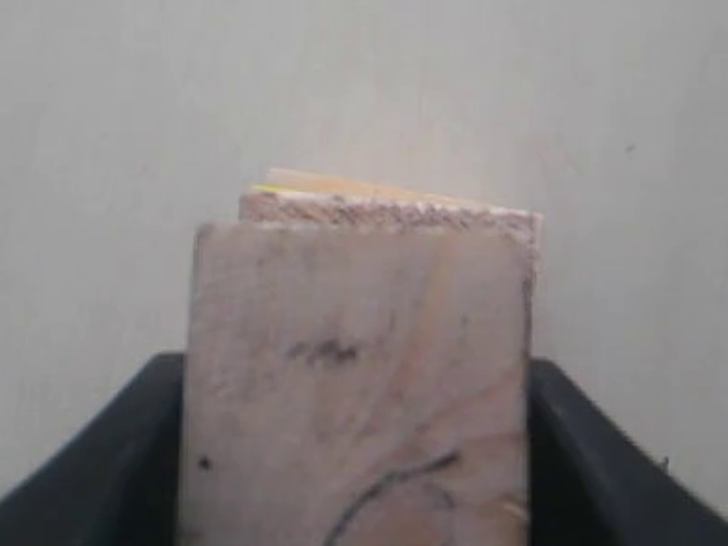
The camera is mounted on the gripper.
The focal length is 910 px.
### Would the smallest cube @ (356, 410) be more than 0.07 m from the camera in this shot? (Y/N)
Y

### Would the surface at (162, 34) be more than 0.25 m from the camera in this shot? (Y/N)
Y

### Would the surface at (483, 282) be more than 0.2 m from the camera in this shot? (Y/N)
N

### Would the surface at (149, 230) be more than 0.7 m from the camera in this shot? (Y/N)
N

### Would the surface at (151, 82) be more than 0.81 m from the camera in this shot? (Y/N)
N

